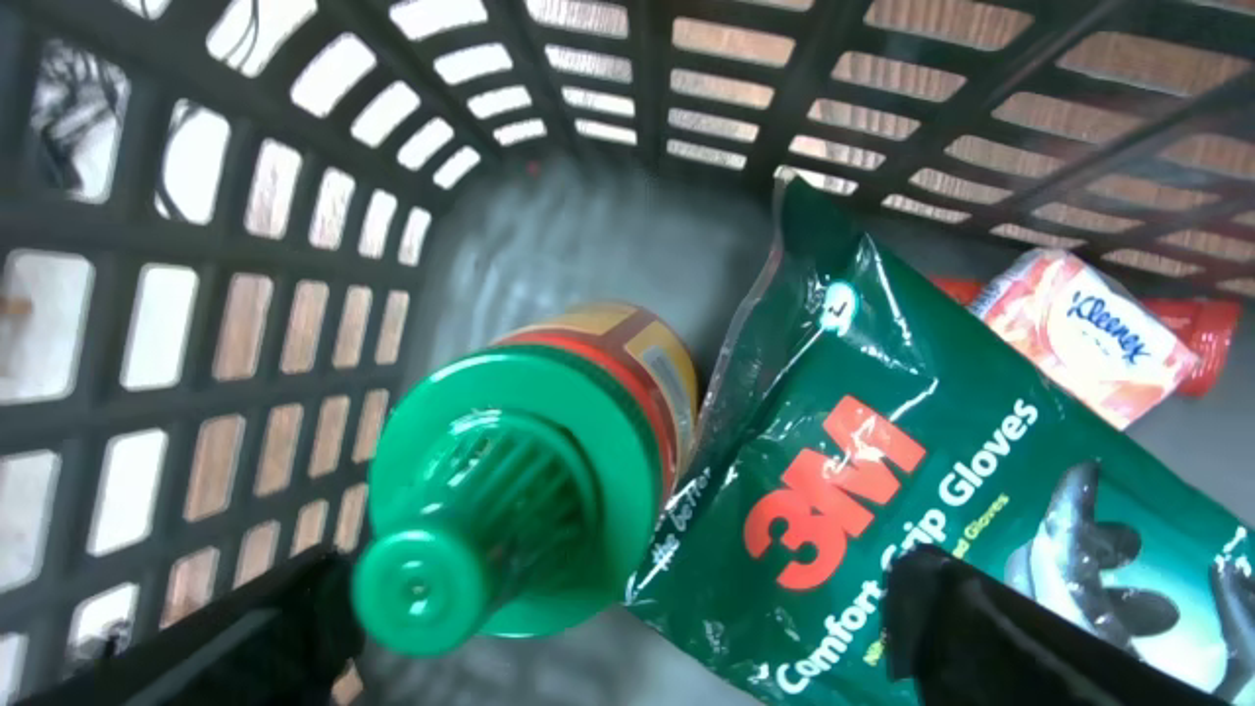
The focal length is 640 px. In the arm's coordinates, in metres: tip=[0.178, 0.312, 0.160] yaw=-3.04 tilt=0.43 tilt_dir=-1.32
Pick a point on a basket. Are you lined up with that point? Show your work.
Basket: pixel (542, 144)
Where the gripper would land: (628, 552)
Gap right in the picture ≈ -0.040 m
Gap up in the picture ≈ 0.104 m
Picture right, in the arm's axes = (cos(yaw), sin(yaw)) = (cos(-3.04), sin(-3.04)) = (-0.995, -0.101)
Picture up, in the arm's axes = (-sin(yaw), cos(yaw)) = (0.101, -0.995)
Move = gap right × picture right + gap up × picture up = -0.040 × (-0.995, -0.101) + 0.104 × (0.101, -0.995) = (0.050, -0.099) m
Goal = tip + move = (0.178, 0.312) + (0.050, -0.099) = (0.228, 0.213) m
Length of the move = √(0.050² + (-0.099)²) = 0.111 m
Lined up (within 0.02 m)? 0.111 ≥ 0.02, so no
